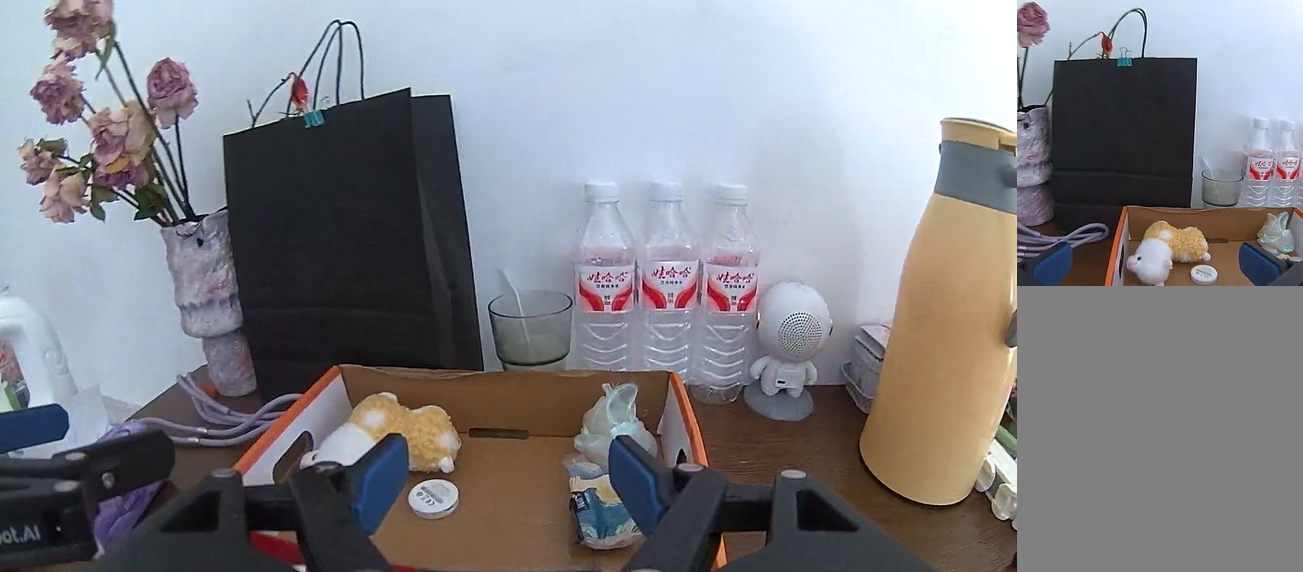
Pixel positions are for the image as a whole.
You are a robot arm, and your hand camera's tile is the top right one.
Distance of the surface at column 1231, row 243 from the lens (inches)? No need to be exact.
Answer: 18 inches, roughly.
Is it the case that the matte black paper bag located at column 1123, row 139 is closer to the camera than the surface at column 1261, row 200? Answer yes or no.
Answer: yes
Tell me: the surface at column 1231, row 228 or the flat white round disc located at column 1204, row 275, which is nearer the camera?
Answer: The flat white round disc located at column 1204, row 275 is closer to the camera.
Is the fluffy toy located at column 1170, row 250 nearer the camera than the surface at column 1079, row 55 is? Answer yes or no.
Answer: yes
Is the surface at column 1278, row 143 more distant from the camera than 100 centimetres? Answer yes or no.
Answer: no
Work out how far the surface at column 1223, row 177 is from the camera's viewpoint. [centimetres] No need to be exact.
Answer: About 55 centimetres.
